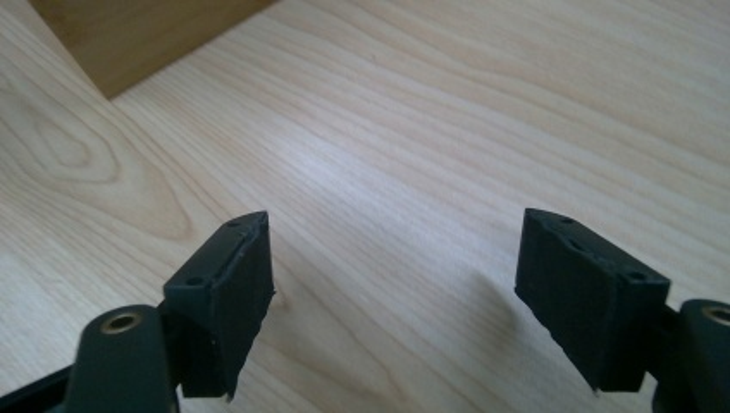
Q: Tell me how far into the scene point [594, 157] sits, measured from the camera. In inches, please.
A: I'd estimate 5.4 inches.
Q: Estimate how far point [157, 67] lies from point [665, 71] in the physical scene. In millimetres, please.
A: Roughly 213 millimetres in a straight line.
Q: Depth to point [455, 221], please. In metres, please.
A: The camera is 0.123 metres from point [455, 221].
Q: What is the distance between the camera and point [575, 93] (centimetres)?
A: I'd say 15.2 centimetres.
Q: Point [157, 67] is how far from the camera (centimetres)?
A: 15.1 centimetres, roughly.
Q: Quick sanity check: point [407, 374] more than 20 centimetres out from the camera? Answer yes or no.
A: No.
